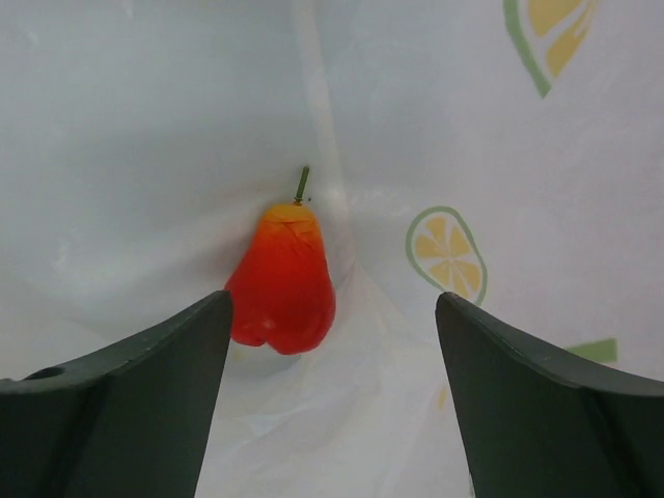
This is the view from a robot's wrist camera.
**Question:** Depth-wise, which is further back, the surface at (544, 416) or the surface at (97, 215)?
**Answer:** the surface at (97, 215)

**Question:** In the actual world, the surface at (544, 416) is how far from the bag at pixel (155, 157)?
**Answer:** 7.5 inches

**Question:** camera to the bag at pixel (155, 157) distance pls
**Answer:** 7.7 inches

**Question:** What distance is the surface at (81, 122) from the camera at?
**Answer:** 6.9 inches

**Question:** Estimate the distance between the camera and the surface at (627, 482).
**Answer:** 2.2 inches

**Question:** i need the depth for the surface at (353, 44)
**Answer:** 8.5 inches

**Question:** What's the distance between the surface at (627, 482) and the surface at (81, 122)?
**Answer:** 8.4 inches

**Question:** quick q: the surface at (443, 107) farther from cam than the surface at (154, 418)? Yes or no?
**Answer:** yes

